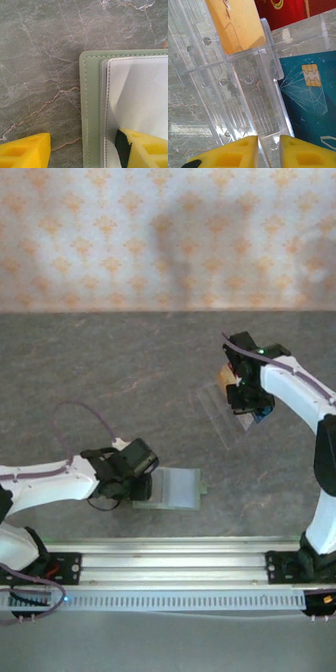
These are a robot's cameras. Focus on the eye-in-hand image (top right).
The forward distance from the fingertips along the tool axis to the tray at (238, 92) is 8 cm.
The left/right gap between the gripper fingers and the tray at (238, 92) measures 3 cm left.
